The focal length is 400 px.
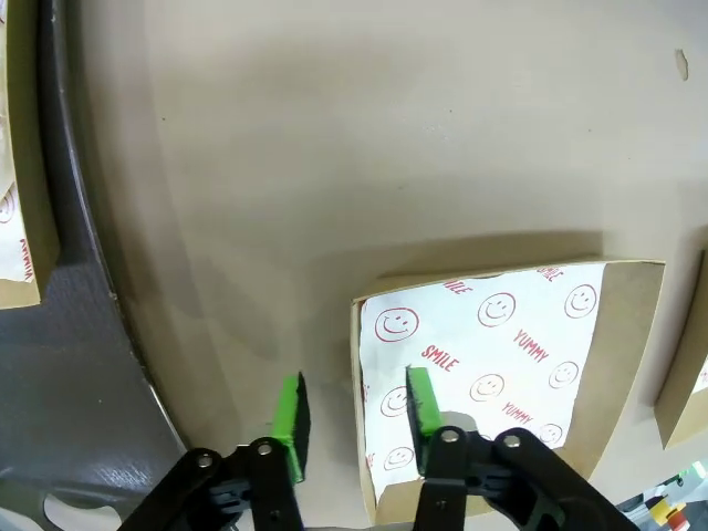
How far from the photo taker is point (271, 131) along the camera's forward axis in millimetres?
134

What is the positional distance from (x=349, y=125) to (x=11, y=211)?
0.495ft

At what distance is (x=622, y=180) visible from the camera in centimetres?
14.7

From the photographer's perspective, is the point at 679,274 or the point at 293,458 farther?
the point at 679,274

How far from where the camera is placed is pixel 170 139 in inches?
5.19

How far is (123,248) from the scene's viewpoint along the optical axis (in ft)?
0.48

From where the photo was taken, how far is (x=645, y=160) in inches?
5.63

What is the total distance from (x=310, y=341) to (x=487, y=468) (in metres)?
0.10

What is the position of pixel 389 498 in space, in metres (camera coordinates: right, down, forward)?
(0.021, 0.125, 0.195)

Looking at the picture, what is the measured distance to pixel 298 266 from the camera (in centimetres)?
15.4

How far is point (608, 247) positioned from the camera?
0.16 m

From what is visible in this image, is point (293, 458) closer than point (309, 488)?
Yes

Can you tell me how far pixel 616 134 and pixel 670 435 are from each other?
0.19m

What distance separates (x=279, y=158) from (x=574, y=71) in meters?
0.12

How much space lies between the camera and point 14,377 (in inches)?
6.55

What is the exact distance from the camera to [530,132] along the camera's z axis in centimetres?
13.8

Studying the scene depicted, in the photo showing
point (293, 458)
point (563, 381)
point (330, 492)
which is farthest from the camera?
point (330, 492)

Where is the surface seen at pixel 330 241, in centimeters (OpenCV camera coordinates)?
(-0.8, -1.1, 15.1)

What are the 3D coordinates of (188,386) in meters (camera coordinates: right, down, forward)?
(-0.078, 0.055, 0.174)

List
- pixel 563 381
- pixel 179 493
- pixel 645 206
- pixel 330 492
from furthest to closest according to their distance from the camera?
pixel 330 492, pixel 563 381, pixel 645 206, pixel 179 493

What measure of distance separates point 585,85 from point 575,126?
0.060ft

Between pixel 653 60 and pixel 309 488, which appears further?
pixel 309 488

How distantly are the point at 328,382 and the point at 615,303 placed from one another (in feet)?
0.46
